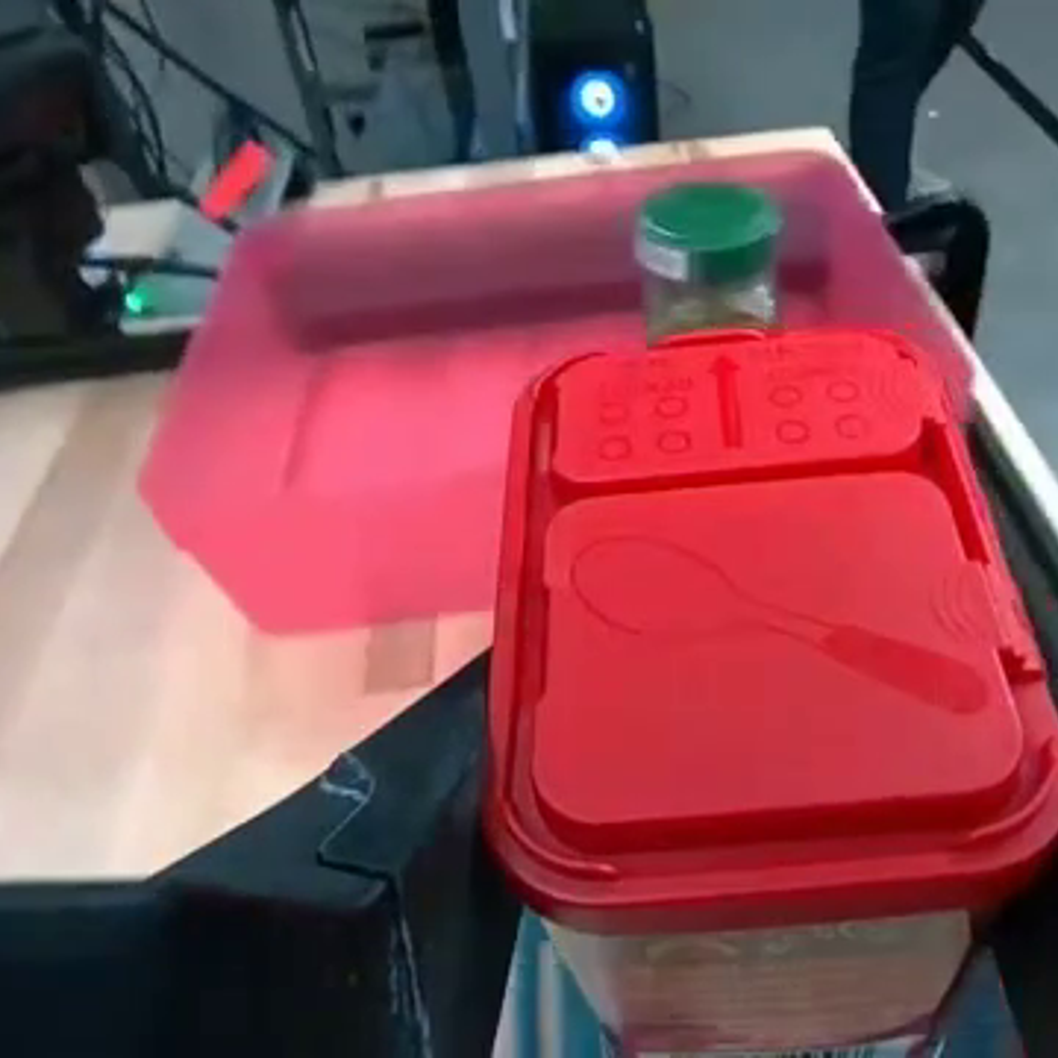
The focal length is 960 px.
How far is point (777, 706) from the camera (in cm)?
7.4
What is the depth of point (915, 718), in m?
0.072
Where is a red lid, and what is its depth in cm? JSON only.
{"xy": [783, 759], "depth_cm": 7.1}
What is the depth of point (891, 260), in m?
0.349
